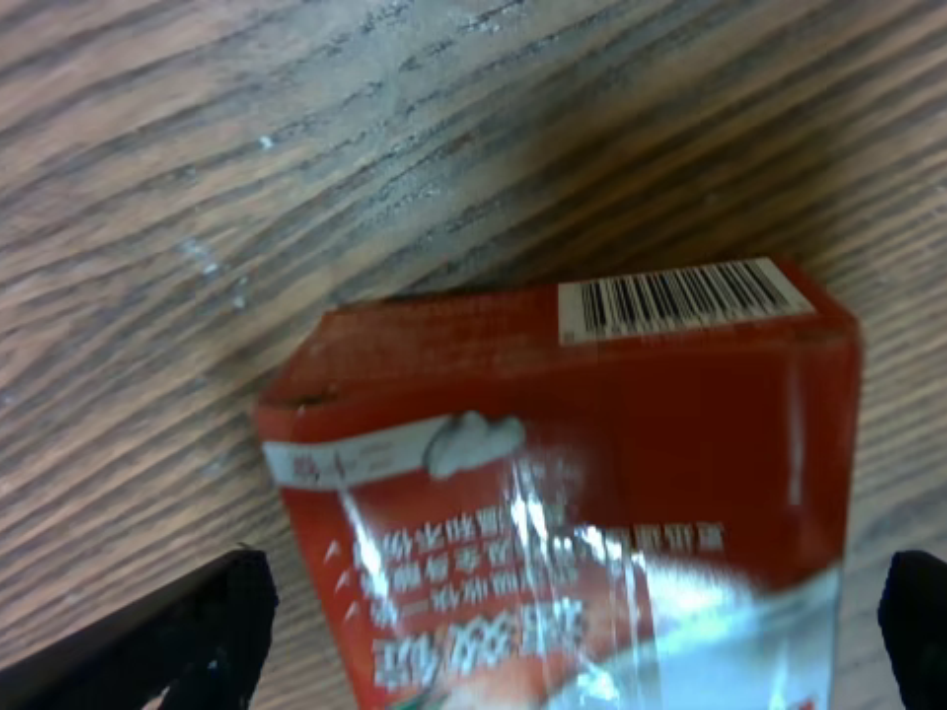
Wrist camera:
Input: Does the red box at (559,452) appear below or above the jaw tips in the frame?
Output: above
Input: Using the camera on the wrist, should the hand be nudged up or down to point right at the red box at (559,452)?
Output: up
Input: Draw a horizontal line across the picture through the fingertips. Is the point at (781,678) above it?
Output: no
